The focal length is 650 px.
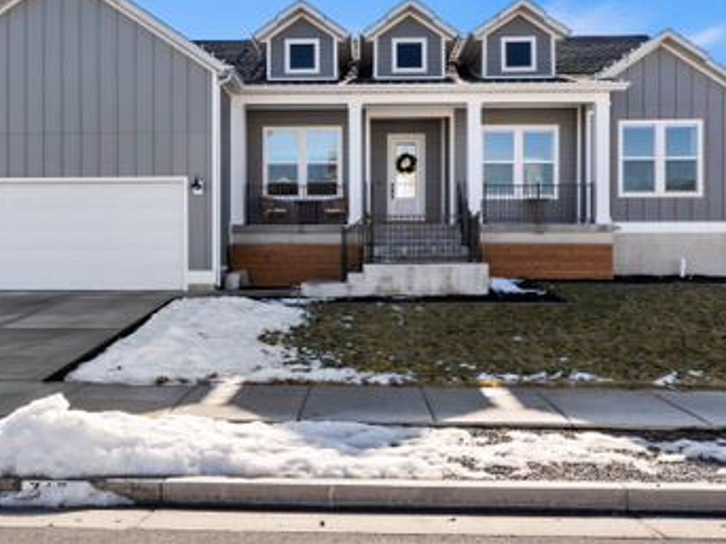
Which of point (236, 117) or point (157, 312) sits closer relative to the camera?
point (157, 312)

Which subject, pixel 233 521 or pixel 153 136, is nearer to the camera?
pixel 233 521

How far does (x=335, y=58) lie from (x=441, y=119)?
317cm

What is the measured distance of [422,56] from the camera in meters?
16.7

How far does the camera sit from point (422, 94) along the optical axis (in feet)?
50.3

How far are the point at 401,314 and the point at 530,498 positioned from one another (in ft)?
21.1

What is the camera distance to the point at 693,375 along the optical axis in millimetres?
7981

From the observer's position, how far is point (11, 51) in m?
13.5

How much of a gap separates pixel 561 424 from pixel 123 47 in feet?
39.1

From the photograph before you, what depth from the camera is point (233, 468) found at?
184 inches

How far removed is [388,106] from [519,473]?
13022mm

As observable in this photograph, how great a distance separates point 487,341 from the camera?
9.37 m

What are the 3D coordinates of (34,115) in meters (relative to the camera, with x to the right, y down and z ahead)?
(-7.01, -3.36, 13.57)

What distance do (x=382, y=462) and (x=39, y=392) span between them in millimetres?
4171

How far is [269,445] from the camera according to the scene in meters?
5.14

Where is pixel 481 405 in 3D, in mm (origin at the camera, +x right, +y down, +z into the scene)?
(1190, 1339, 6658)

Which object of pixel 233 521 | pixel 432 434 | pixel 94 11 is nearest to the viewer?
pixel 233 521

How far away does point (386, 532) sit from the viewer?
13.4ft

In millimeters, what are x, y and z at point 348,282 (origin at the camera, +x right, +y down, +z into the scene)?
(-300, 189, 12568)

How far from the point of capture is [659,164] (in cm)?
1665

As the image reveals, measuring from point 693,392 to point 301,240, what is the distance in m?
9.48

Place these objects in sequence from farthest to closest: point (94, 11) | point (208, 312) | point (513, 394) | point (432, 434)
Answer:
point (94, 11) > point (208, 312) > point (513, 394) > point (432, 434)

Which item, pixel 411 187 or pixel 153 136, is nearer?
pixel 153 136
